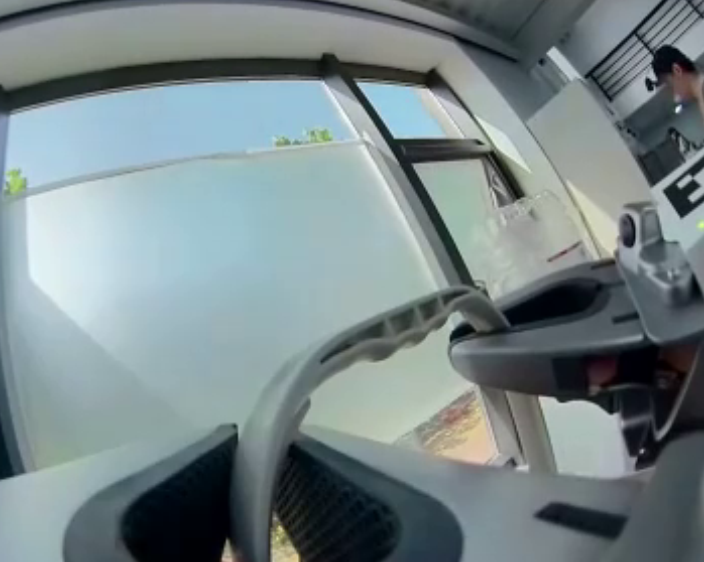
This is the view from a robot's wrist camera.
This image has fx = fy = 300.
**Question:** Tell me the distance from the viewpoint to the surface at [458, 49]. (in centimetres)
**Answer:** 180.8 cm or so.

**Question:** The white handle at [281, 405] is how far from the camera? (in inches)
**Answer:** Maybe 3.4 in.

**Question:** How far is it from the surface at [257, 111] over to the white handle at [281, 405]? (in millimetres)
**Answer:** About 1462 mm apart.

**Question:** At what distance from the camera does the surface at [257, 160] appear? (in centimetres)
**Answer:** It's roughly 112.8 cm from the lens.

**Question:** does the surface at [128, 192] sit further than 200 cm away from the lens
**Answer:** No.

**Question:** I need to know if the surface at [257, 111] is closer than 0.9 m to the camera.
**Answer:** No.

